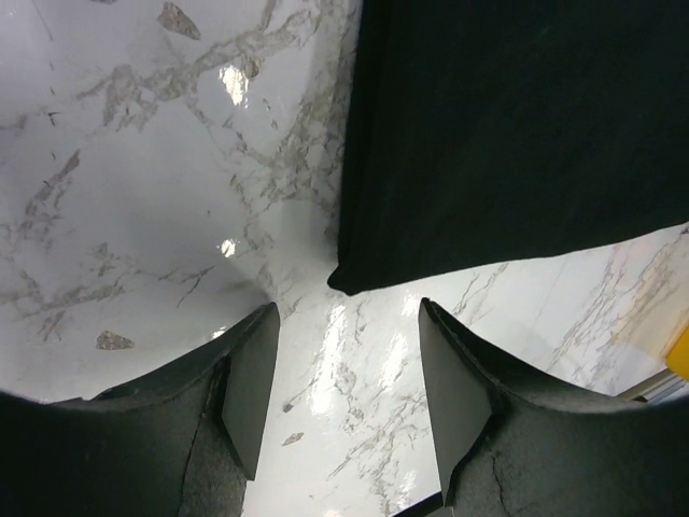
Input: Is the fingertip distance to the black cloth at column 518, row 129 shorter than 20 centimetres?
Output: yes
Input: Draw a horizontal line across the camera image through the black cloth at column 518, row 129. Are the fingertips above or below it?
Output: below
